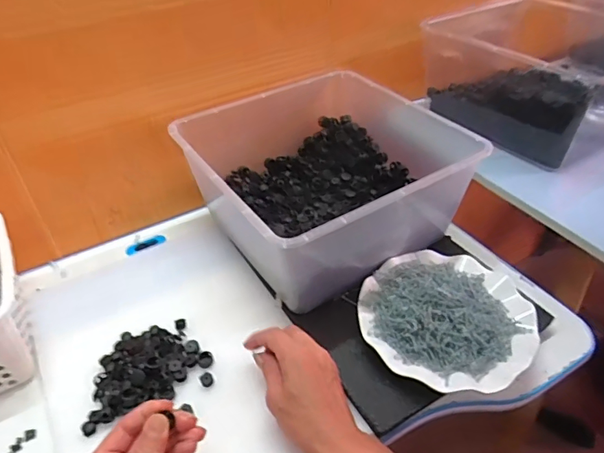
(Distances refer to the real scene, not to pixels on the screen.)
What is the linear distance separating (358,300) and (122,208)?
0.371 m

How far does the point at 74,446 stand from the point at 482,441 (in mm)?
730

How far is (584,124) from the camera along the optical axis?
2.647ft

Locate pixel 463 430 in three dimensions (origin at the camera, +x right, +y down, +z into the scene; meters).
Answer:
(0.309, 0.391, 0.914)

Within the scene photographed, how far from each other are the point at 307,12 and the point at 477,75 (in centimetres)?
47.3

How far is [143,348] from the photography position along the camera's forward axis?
528 millimetres

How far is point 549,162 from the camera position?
0.672 metres

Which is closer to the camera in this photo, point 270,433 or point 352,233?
point 270,433

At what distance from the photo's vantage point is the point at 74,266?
2.185 feet

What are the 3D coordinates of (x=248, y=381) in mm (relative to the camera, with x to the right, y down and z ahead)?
(-55, 162, 497)

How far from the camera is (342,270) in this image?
1.832 feet

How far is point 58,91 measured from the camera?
567mm

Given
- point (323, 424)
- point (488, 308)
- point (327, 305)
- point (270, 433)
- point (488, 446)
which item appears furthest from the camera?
point (488, 446)

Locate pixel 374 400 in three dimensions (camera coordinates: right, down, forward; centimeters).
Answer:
(7.2, 17.3, 47.4)

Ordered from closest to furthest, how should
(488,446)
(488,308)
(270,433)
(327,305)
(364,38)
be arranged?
(270,433)
(488,308)
(327,305)
(364,38)
(488,446)

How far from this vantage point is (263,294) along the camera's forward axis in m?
0.583

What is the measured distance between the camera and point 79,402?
492 mm

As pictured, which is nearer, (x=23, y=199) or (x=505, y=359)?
(x=505, y=359)

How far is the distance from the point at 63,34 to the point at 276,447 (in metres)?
0.497

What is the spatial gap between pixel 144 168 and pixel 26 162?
0.144 meters

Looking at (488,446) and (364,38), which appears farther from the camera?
(488,446)

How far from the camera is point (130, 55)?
592 mm

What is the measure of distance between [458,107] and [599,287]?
1.939 feet
